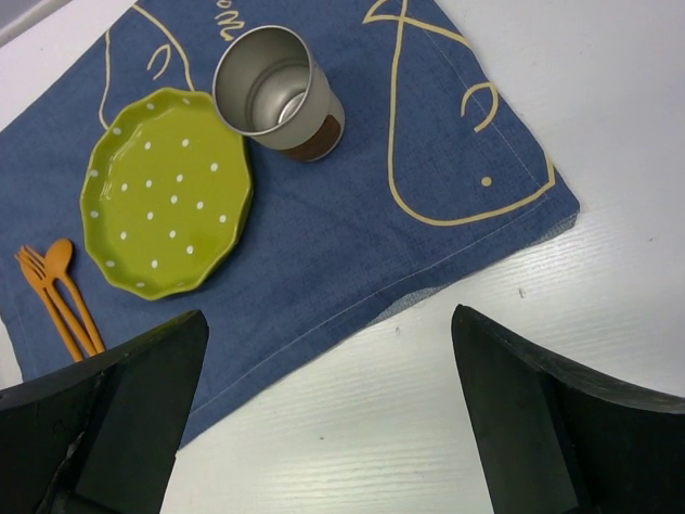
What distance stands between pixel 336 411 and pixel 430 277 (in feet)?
0.415

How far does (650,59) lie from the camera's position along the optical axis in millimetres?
280

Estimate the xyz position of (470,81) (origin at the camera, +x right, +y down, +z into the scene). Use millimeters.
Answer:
(95, -130, 316)

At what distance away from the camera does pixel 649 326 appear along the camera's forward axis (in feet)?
0.865

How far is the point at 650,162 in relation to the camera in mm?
273

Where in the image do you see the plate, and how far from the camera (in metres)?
(168, 194), 0.403 metres

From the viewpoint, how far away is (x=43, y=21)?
511 mm

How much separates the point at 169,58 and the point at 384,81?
0.233m

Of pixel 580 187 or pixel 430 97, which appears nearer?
pixel 580 187

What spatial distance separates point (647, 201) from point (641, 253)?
3.4 cm

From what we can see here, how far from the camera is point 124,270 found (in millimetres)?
408

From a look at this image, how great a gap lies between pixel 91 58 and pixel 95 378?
19.98 inches

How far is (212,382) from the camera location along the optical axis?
365mm

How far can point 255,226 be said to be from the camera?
370mm

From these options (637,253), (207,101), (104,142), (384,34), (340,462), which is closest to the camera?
(637,253)

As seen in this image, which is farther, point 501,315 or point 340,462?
point 340,462

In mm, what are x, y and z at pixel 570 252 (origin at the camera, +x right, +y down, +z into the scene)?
(152, -3, 284)

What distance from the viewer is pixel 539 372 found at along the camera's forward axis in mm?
85
